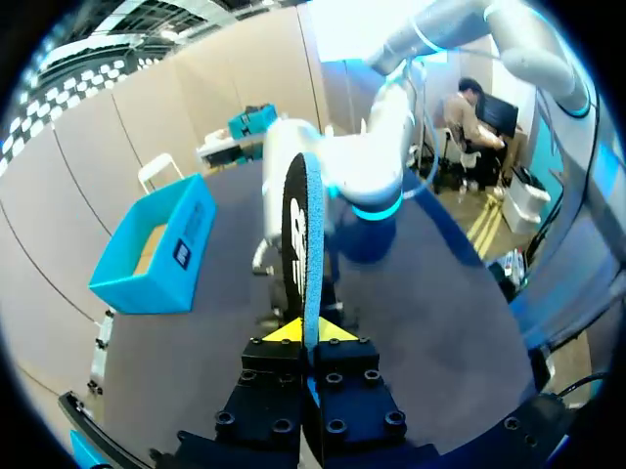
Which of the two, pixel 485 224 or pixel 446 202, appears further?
pixel 446 202

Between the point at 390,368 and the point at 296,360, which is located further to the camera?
the point at 390,368

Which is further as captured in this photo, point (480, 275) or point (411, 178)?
point (411, 178)

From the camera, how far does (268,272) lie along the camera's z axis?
0.272 metres

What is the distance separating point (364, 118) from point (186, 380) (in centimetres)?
219.0

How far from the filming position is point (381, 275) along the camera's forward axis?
1.216 ft

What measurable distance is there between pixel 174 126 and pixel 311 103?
5.059ft

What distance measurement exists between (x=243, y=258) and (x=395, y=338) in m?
0.356

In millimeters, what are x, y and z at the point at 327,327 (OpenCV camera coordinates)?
(8, 46, 101)

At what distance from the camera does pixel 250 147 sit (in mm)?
1515

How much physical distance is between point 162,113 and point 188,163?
728 millimetres

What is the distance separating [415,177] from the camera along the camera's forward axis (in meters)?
0.571

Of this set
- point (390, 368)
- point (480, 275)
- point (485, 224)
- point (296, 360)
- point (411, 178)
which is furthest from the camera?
point (485, 224)

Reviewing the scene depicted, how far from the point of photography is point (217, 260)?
46.4 centimetres

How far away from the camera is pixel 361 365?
0.073 metres

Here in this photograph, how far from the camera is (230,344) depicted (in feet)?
1.038

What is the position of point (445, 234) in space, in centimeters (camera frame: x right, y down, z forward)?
(30.7, -1.0, 40.4)

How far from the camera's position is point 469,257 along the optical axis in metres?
0.351

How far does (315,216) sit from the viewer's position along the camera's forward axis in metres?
0.085

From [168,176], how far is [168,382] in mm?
2424

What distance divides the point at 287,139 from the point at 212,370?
15.78 inches

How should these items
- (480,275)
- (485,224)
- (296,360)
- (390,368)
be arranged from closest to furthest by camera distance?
(296,360) < (390,368) < (480,275) < (485,224)

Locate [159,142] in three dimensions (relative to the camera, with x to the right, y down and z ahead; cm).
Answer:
(-166.3, -106.7, 163.2)
